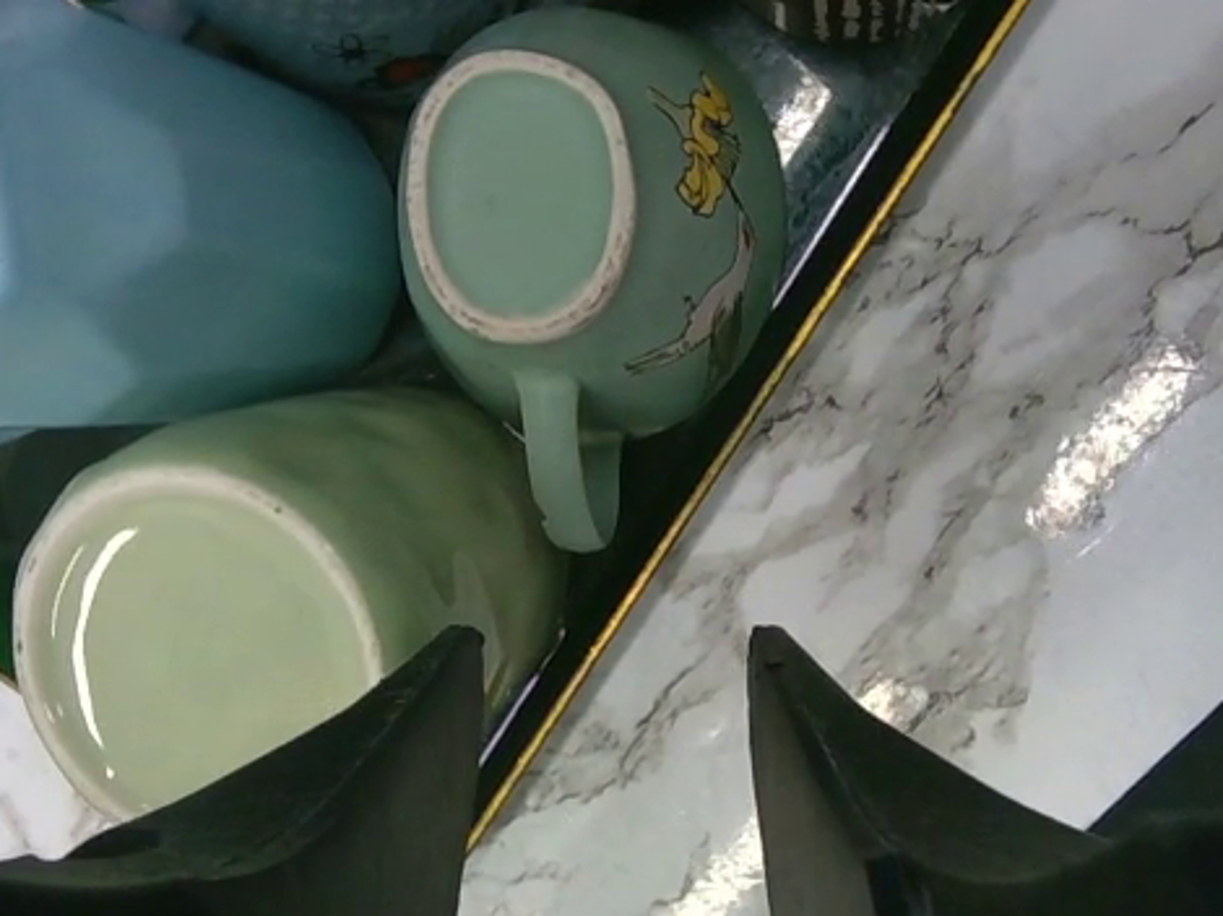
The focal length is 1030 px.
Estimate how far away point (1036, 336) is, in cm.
22.7
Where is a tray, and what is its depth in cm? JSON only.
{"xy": [860, 118], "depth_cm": 22.3}
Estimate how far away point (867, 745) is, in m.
0.097
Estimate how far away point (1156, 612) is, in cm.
23.3
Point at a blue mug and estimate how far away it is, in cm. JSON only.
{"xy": [84, 222], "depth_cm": 15.5}
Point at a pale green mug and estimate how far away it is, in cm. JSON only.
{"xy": [258, 560], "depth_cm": 16.7}
